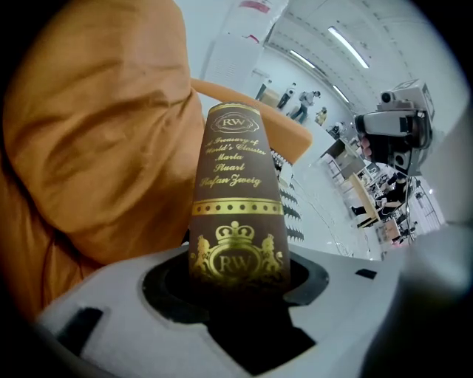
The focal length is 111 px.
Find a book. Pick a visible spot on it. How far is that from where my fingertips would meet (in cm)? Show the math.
Where the fingertips would meet: at (244, 239), depth ≈ 11.0 cm
Book: at (235, 192), depth ≈ 7.1 cm
Ahead = object depth - fingertip depth = 7.1 - 11.0 = -3.9 cm
Right of the fingertips ≈ -0.9 cm
Down from the fingertips ≈ -5.0 cm
Total distance = sqrt(ahead^2 + right^2 + down^2) = sqrt((-3.9)^2 + (-0.9)^2 + (-5.0)^2) = 6.4 cm
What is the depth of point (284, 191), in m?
0.349
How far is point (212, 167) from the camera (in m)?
0.083
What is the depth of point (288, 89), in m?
3.434
